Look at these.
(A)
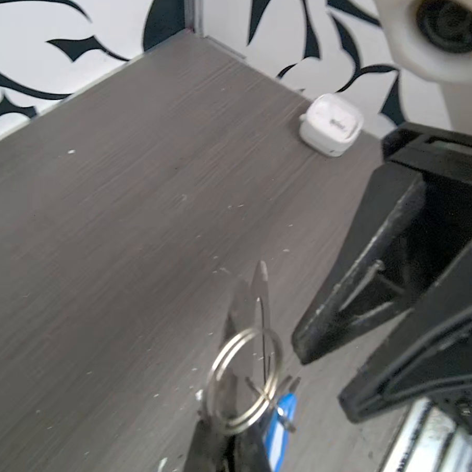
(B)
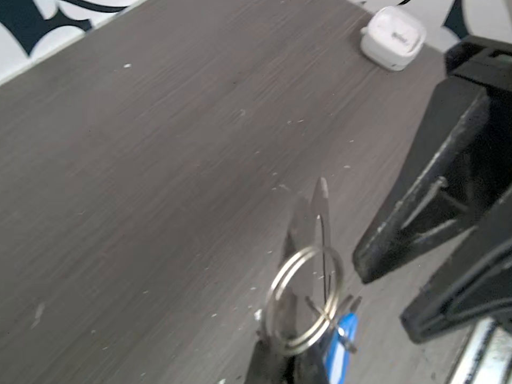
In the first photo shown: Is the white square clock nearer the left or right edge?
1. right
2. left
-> 1
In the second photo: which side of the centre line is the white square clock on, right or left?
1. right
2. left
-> 1
